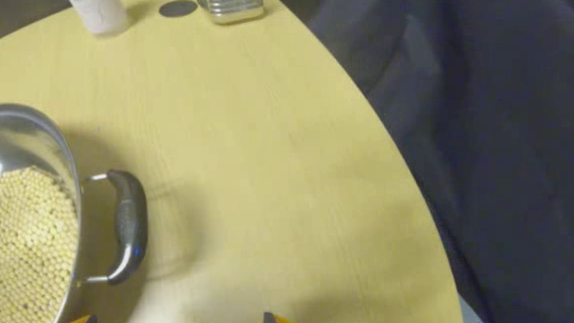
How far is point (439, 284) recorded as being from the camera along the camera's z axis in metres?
0.25

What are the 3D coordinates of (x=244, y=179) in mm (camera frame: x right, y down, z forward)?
(-38, 19, 282)

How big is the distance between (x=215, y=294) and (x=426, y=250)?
19.3cm

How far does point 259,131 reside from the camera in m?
0.31

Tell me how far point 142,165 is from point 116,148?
0.130 ft

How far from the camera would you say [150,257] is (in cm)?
23.3

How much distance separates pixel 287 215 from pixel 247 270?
2.45 inches

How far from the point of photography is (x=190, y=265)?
235 millimetres

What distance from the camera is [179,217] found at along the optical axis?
0.26 m

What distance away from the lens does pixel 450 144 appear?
0.73 metres

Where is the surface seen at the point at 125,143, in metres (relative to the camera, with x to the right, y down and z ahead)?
(-0.158, -0.024, 0.288)

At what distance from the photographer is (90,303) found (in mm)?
201

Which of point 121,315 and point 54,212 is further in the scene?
point 54,212

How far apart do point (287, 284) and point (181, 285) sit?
0.09 meters

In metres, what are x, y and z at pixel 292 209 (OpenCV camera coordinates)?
(0.006, 0.046, 0.272)

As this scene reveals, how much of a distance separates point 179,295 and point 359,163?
20.9cm

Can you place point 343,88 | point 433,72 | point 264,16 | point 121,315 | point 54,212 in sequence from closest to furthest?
point 121,315 → point 54,212 → point 343,88 → point 264,16 → point 433,72

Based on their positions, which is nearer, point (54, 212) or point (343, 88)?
point (54, 212)

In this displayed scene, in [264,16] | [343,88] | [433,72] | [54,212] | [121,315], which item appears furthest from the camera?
[433,72]

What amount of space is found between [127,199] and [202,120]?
0.16 metres

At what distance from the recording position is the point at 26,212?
0.23 m

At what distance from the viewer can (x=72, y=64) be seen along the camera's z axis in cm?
34.9
